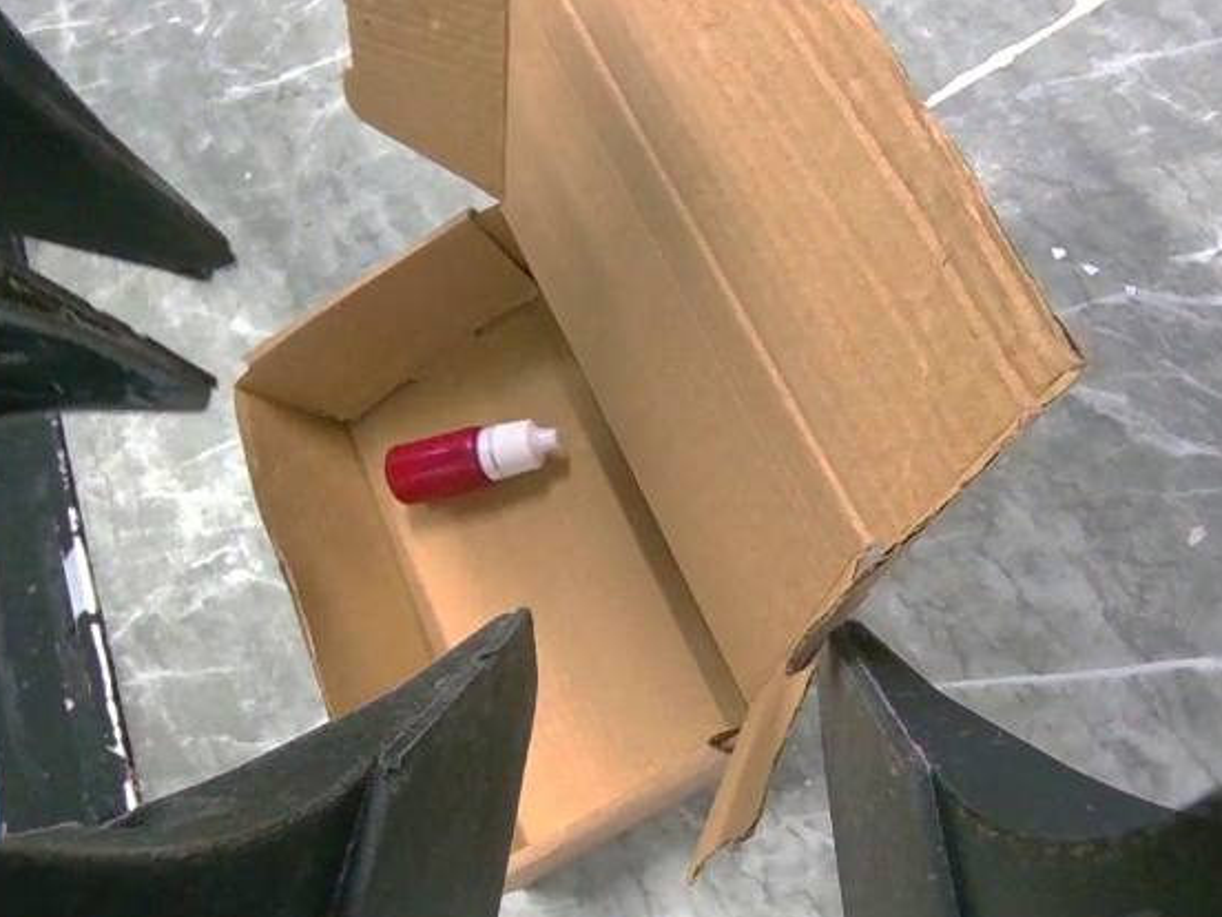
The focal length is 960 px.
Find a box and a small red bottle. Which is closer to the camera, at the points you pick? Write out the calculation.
Box: at (740, 293), depth ≈ 16.9 cm
Small red bottle: at (446, 464), depth ≈ 30.9 cm
Depths: 16.9 < 30.9
Closer: box
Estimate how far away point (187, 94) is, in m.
0.425
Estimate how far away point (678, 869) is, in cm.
27.7
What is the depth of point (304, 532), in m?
0.299
